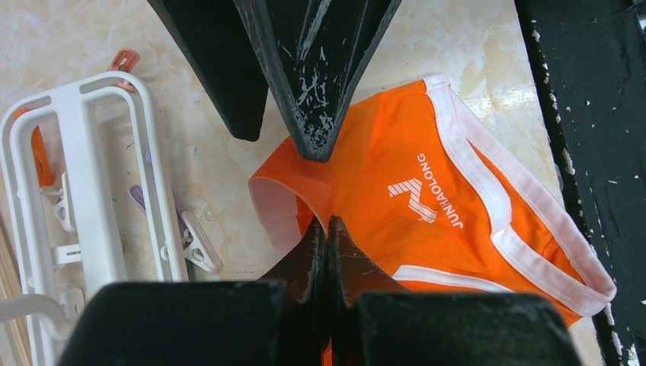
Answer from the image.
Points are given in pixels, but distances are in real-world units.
Please compute the straight-line distance between pixel x=64, y=70 and pixel x=340, y=14.
About 34.8 cm.
How far back from the lens is pixel x=340, y=14?
About 10.5 cm.
hey which is further back, pixel x=473, y=169 or pixel x=199, y=72
Pixel x=473, y=169.
Estimate the camera's range to pixel x=513, y=53.
About 24.1 cm.
What's the range from the camera to pixel x=267, y=106?
About 27.5 cm.
I need to know if pixel x=588, y=154 is closer than 10 cm to the camera. Answer yes or no.
No.
